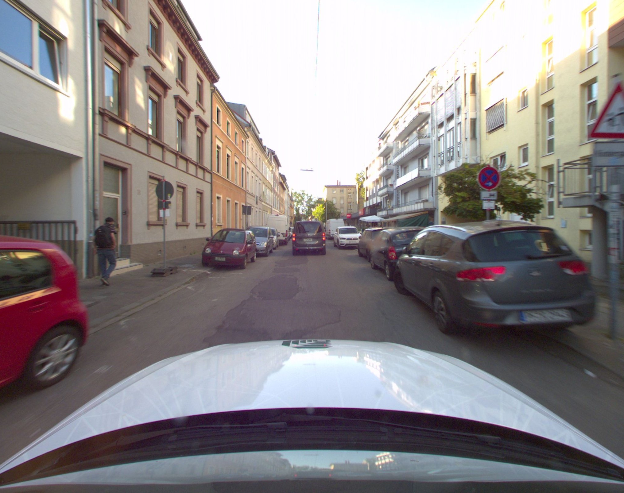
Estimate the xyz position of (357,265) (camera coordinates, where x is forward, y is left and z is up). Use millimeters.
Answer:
(12147, -1831, -743)

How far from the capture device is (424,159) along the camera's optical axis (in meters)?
27.9

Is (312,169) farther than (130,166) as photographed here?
Yes

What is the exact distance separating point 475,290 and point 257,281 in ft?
19.8

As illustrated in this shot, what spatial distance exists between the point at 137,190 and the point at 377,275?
29.0 feet

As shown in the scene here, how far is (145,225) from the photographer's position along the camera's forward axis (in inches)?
432

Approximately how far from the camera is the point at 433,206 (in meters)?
25.1

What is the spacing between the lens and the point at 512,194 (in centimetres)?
983

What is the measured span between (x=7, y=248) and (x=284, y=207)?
7149cm

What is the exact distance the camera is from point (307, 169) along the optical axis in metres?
28.9

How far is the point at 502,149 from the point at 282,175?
61884 mm

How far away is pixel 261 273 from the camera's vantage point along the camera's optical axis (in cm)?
1008

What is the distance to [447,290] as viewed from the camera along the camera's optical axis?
13.9ft

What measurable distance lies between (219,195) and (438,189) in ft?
46.3

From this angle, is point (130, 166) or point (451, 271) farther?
point (130, 166)

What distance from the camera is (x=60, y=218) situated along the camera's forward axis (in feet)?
26.1

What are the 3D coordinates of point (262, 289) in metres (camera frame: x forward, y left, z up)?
(7.46, 1.24, -1.05)

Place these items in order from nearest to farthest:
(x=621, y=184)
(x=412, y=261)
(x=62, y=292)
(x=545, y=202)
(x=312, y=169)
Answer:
1. (x=62, y=292)
2. (x=412, y=261)
3. (x=621, y=184)
4. (x=545, y=202)
5. (x=312, y=169)

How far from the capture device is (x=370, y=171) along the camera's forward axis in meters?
75.9

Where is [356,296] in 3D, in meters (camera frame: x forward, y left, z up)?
(6.72, -0.98, -1.09)

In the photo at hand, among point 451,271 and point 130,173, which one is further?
point 130,173

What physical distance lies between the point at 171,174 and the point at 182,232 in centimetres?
282

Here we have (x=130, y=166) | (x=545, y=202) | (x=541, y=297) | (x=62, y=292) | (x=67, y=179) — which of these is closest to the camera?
(x=62, y=292)
